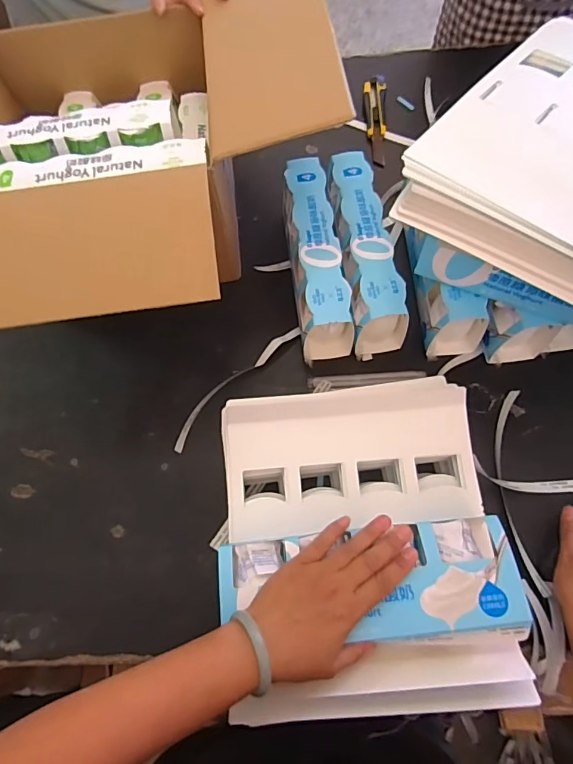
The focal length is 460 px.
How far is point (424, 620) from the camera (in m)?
0.429
